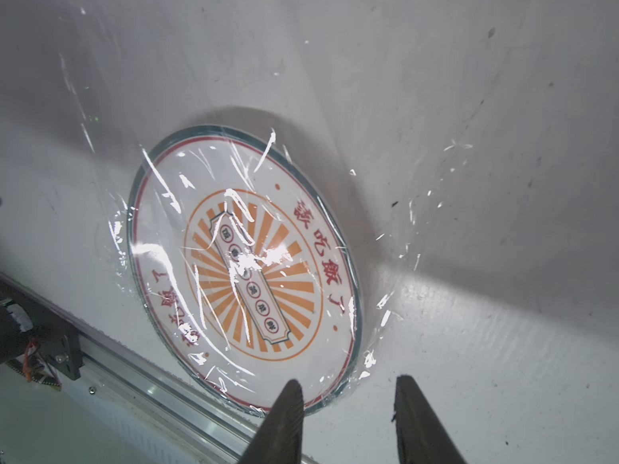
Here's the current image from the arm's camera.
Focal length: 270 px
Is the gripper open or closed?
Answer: The gripper is open, with a gap between its two dark fingers.
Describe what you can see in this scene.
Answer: A round, flat item in clear plastic lies on a pale, speckled surface, printed with an orange sunburst and red Chinese characters. Two dark gripper fingers reach in from the bottom edge. A metal rail and some dark hardware with wires are at the lower left.
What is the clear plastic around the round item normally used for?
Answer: Wrapping and protecting things
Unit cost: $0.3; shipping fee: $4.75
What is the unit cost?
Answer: $0.3
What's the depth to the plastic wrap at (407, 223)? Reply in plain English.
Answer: The distance between the camera and the plastic wrap at (407, 223) comes out to 12.9 cm.
